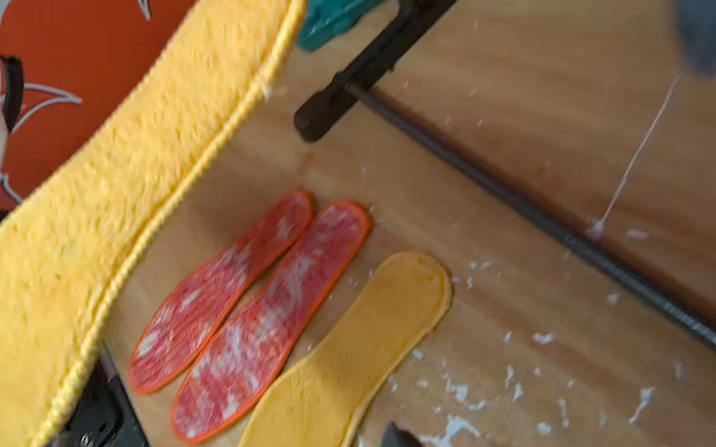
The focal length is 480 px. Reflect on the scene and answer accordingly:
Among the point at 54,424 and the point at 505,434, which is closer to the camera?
the point at 54,424

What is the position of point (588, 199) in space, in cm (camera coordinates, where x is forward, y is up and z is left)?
(37.6, 1.7, -14.8)

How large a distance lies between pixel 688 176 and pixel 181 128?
33.2 cm

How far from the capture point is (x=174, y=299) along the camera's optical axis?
462 millimetres

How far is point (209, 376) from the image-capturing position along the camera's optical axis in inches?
16.15

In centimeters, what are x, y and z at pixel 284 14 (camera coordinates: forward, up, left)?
(14.8, 6.3, 2.4)

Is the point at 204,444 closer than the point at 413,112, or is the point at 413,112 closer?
the point at 204,444

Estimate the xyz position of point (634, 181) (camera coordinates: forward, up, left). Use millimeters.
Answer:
(372, 28, -172)

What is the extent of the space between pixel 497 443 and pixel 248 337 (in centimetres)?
19.8

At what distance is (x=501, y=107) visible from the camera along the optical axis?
1.434 feet

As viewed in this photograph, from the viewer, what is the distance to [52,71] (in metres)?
0.592

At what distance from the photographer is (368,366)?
14.55 inches

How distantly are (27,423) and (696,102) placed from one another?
1.401 feet

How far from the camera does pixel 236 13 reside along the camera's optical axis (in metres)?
0.157

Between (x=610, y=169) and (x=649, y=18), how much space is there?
128 mm

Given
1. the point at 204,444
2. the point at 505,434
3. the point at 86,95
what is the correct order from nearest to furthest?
the point at 505,434
the point at 204,444
the point at 86,95

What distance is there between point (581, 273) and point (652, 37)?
185 millimetres

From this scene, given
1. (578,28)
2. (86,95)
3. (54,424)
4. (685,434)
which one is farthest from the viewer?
(86,95)

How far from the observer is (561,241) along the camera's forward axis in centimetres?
36.7

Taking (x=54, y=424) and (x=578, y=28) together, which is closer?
(x=54, y=424)

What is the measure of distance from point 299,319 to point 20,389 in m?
0.273

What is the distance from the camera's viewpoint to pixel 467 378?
35.0cm

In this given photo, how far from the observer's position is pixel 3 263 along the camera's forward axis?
0.519 ft
